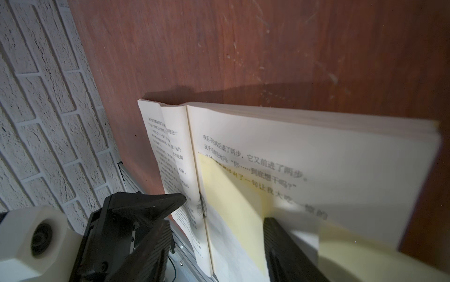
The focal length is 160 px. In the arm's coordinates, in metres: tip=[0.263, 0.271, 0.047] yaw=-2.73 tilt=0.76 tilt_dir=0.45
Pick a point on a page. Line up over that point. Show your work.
Page: pixel (164, 119)
Spot straight below the gripper: (245, 200)
Gap right in the image ~ -0.101 m
Gap up in the image ~ 0.030 m
Image right, in the arm's axes = (cos(yaw), sin(yaw)) = (cos(-2.73), sin(-2.73)) = (-0.916, -0.400)
Image up, in the arm's axes = (-sin(yaw), cos(yaw)) = (0.400, -0.916)
Move = gap right * image right + gap up * image up = -0.101 * (-0.916, -0.400) + 0.030 * (0.400, -0.916) = (0.105, 0.013) m
Goal = tip + move = (0.263, 0.271) + (0.105, 0.013) = (0.368, 0.284) m
Distance to move = sqrt(0.105**2 + 0.013**2) = 0.106 m
Already lined up (within 0.02 m)? 0.106 >= 0.02, so no
